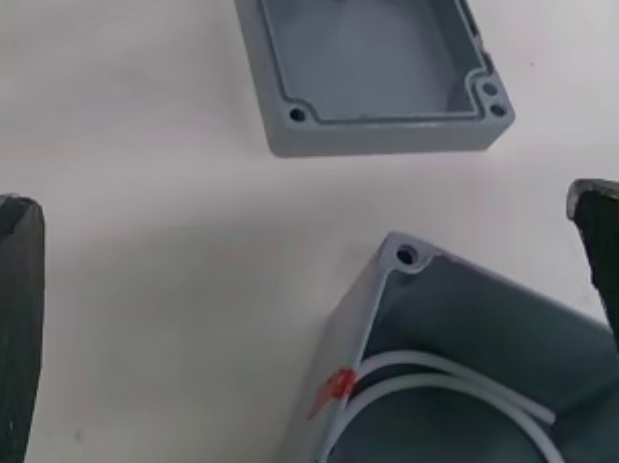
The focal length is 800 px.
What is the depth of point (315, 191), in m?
0.219
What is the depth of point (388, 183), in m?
0.226
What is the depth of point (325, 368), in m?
0.174
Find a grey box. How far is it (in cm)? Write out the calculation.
Location: (378, 70)
Opposite edges: (247, 46), (480, 37)
Apparent size = √((480 - 247)² + (46 - 37)²) = 233 px
Actual size ≈ 7.1 cm
Distance from the camera = focal length × actual size / apparent size = 800 × 7.1 / 233 = 24.4 cm
